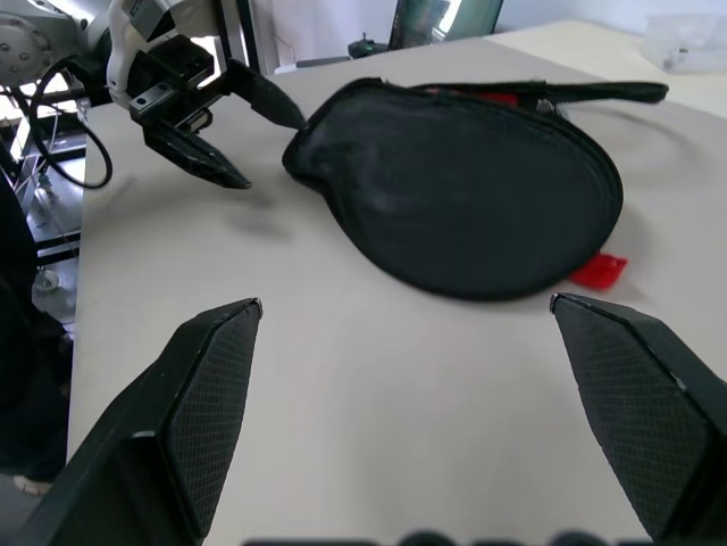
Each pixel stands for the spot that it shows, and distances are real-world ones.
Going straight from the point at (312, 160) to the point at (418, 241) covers 13 centimeters.
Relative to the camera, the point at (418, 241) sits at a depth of 30 centimeters.
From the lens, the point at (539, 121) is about 36 centimeters away.
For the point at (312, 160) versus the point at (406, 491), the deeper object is the point at (312, 160).
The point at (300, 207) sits 35 centimeters from the camera.
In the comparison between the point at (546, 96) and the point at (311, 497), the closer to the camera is the point at (311, 497).
